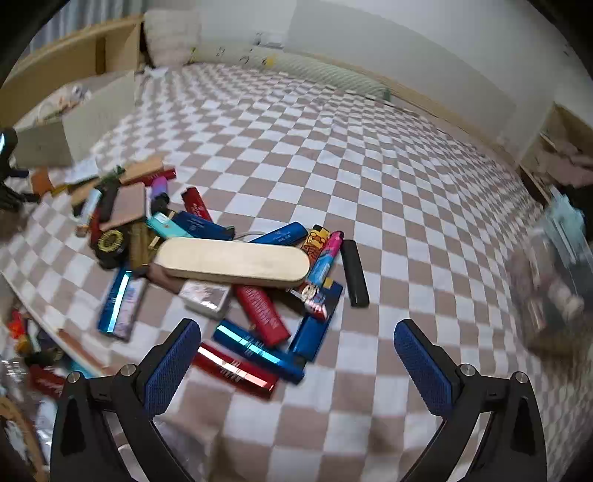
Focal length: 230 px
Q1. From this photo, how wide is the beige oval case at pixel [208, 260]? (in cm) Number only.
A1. 3.7

